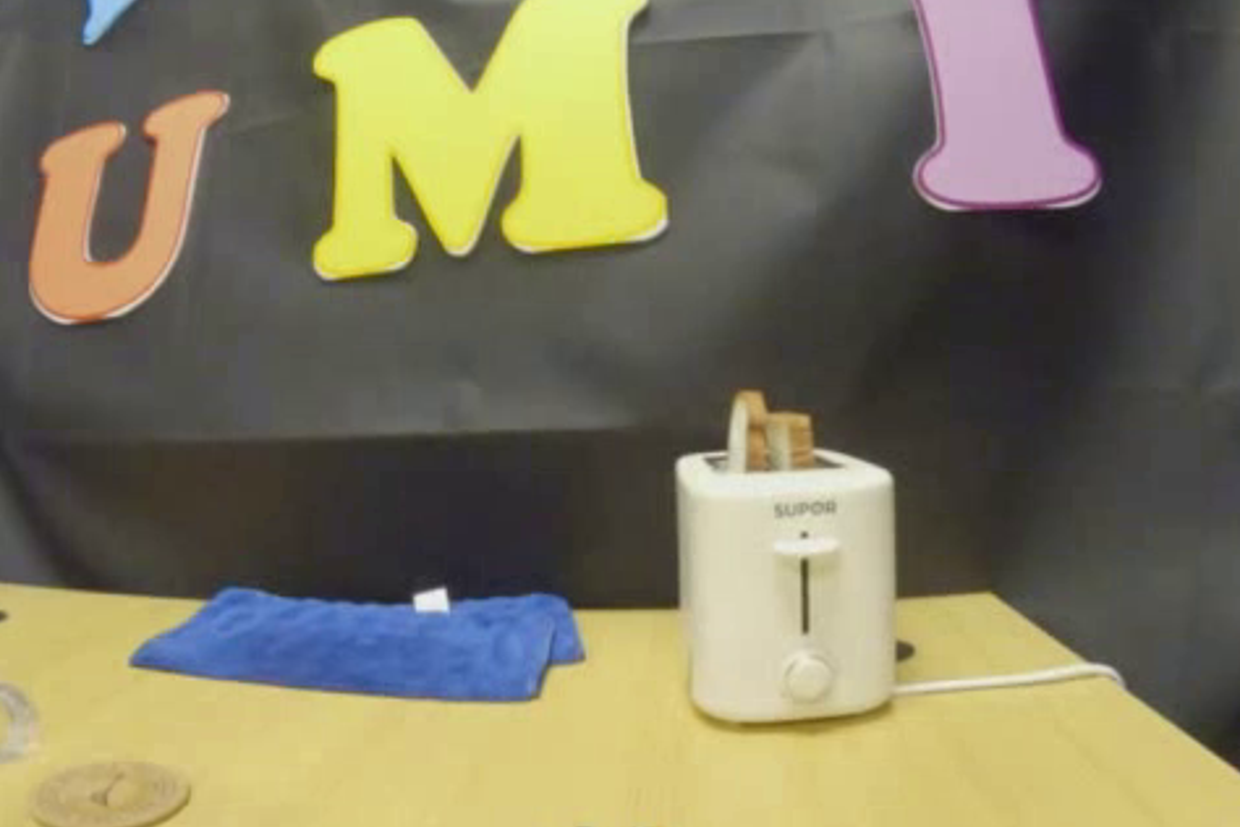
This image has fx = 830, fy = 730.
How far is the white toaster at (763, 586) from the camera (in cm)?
48.6
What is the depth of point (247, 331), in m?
0.784
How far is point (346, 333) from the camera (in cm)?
76.0
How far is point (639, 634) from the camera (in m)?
0.669
